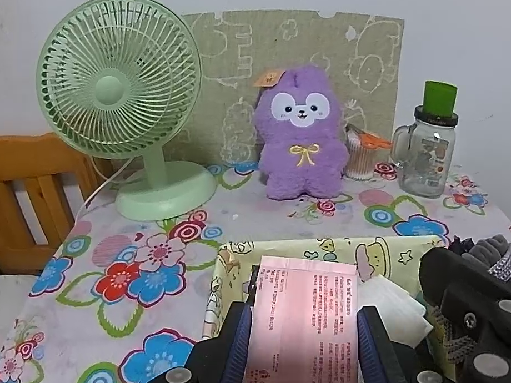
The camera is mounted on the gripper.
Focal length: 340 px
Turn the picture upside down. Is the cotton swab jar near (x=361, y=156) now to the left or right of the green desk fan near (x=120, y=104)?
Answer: left
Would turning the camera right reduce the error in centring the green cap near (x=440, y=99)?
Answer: yes
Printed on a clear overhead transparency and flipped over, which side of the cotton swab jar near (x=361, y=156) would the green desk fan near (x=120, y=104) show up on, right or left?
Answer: right
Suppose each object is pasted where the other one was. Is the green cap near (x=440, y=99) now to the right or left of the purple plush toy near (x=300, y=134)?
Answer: left
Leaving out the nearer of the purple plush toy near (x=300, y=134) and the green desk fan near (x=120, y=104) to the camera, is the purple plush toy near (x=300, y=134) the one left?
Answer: yes
